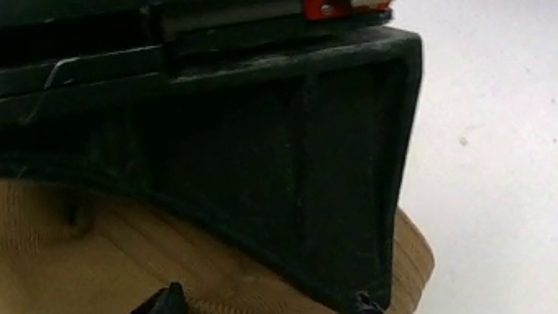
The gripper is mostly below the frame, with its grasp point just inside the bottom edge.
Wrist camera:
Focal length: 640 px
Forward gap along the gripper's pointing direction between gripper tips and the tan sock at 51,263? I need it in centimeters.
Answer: Looks like 2.0 cm.
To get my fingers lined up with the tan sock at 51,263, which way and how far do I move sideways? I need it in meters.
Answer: Maybe 0.058 m left.
